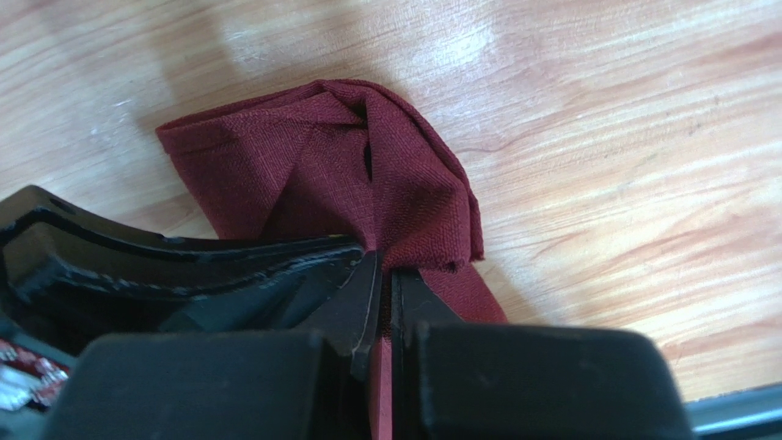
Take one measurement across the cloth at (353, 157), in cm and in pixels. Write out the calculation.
True size ≈ 6.4 cm
Edge pixels: (328, 233), (378, 85)
Size in pixels = √((378 − 328)² + (233 − 85)²) = 156 px
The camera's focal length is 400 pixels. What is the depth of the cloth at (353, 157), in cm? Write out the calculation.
Distance from the camera = focal length × true size ÷ size in pixels = 400 × 6.4 ÷ 156 = 16.4 cm
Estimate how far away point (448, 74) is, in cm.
15.7
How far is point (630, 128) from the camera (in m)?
0.174
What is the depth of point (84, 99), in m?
0.154
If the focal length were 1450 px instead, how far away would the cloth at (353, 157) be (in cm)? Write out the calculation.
Distance from the camera = focal length × true size ÷ size in pixels = 1450 × 6.4 ÷ 156 = 59.5 cm
